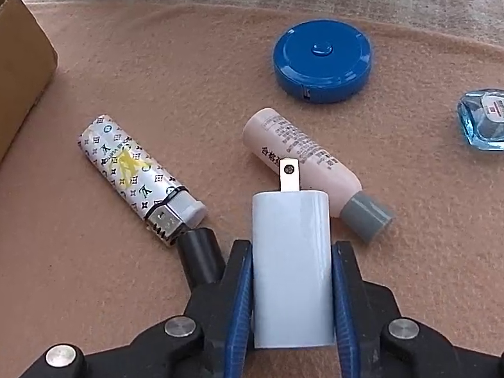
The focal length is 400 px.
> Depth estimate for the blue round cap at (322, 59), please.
About 0.190 metres
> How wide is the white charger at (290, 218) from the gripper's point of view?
About 0.022 metres
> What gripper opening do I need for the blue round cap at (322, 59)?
About 0.048 metres
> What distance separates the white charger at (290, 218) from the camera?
About 0.113 metres
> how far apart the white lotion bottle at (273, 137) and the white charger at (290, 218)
About 0.054 metres
